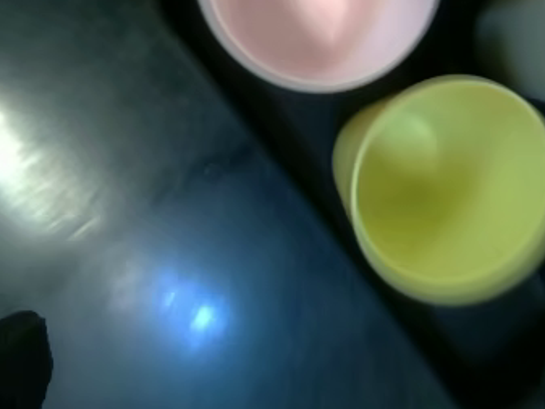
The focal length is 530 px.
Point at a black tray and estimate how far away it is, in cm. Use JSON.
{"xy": [484, 343], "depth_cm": 29.4}
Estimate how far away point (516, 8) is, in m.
0.215
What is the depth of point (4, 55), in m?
0.242
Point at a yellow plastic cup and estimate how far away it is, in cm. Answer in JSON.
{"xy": [448, 168], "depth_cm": 24.7}
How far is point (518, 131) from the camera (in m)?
0.200
